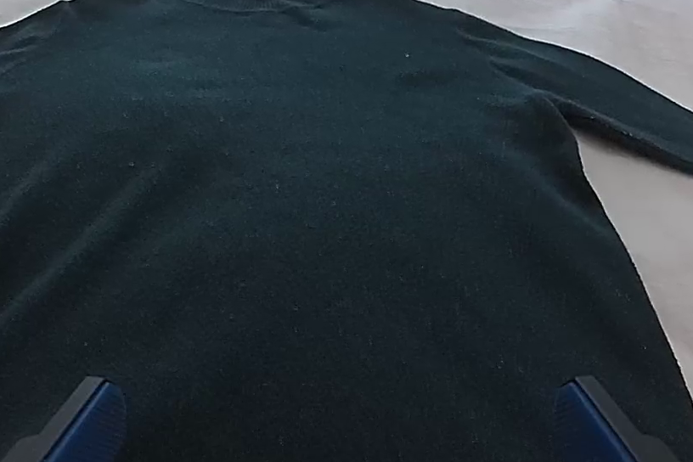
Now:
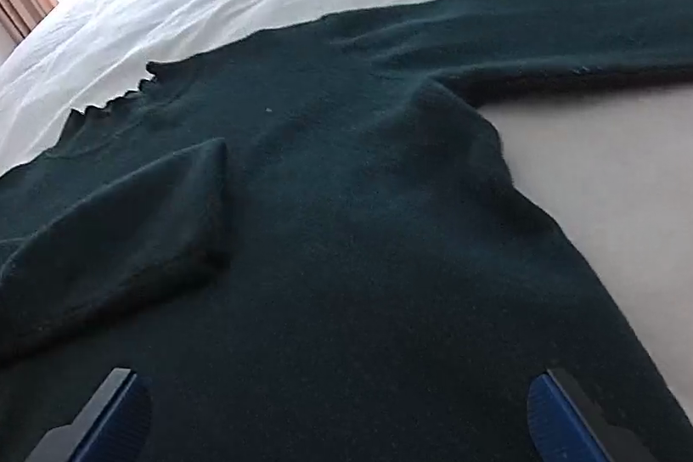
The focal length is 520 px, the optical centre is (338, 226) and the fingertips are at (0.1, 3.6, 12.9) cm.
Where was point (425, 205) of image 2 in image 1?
[535, 163]
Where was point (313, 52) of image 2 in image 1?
[443, 31]
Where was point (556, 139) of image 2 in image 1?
[602, 164]
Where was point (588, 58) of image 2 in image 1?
[631, 128]
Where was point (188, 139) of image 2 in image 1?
[333, 44]
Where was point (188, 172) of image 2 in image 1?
[331, 68]
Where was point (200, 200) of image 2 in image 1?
[345, 93]
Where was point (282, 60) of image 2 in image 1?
[417, 25]
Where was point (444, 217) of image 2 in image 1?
[546, 176]
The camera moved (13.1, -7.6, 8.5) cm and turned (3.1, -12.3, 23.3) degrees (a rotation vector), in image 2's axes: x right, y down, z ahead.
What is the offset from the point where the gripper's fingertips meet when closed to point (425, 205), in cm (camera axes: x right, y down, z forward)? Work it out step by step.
Match in image 1: (535, 163)
Lens distortion: small
Without the rotation = (535, 163) rotated by (-3.1, 12.3, -23.3) degrees = (629, 82)
Parallax in x = 629 − 425 = 204 px
Pixels from centre = 629 − 338 = 291 px
Depth = (focal length × move right − pixels from centre × move ahead) ÷ parallax = (520 × 13.1 − 291 × 8.5) ÷ 204 = (6812 − 2473.5) ÷ 204 = 4338.5 ÷ 204 = 21.3 cm
Right of the camera = (x − centre x) × depth ÷ focal length = (425 − 338) × 21.3 ÷ 520 = 3.6 cm
Down from the camera = (y − centre y) × depth ÷ focal length = (205 − 226) × 21.3 ÷ 520 = -0.9 cm
From the fingertips = (right, down, depth) − fingertips = (3.6, -0.9, 21.3) − (0.1, 3.6, 12.9) = (3.5, -4.5, 8.4) cm
Would closing now pinch that exact spot? no
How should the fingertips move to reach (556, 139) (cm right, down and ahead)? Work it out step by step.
Match in image 1: (602, 164)
Lens distortion: too large to triangulate
Depth ≈ 21.4 cm
Right of the camera ≈ 9.7 cm
Down from the camera ≈ -3.8 cm
From the fingertips = (right, down, depth) − fingertips = (9.7, -3.8, 21.4) − (0.1, 3.6, 12.9) = (9.6, -7.4, 8.5) cm
Would closing now pinch that exact spot? no
